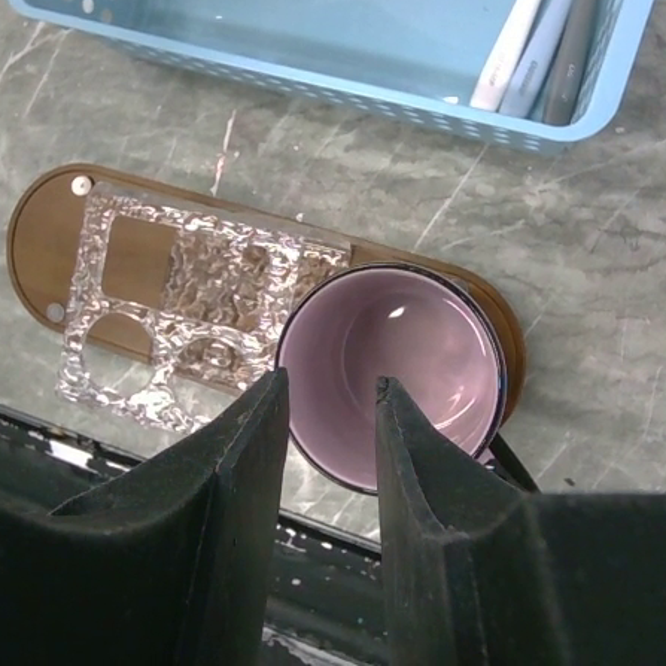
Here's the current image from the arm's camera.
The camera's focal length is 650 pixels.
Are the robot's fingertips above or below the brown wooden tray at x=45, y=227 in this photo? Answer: below
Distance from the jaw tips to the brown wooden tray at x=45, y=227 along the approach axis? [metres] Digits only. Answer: 0.197
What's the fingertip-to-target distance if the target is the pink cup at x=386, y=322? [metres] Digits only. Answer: 0.172
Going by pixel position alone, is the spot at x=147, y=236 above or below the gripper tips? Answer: above
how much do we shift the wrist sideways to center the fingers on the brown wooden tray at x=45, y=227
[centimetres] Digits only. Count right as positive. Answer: -17.6
